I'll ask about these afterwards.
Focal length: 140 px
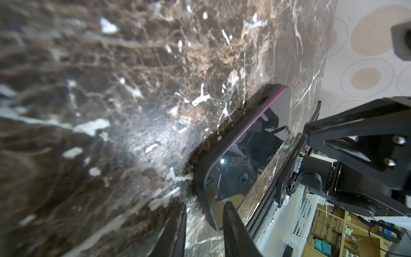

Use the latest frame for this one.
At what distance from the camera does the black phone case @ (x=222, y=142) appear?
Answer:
4.1 inches
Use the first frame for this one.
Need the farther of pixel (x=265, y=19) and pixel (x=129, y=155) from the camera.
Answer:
pixel (x=265, y=19)
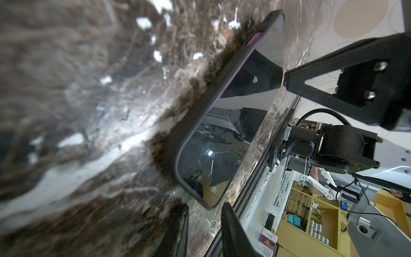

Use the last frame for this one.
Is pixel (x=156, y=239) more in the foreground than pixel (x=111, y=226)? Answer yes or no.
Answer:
no
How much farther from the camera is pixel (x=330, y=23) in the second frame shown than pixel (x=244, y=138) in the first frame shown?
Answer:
13.1 inches
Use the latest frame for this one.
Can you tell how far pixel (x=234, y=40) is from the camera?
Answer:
3.8 inches
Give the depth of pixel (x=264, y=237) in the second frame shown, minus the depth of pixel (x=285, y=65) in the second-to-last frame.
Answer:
13.5 inches
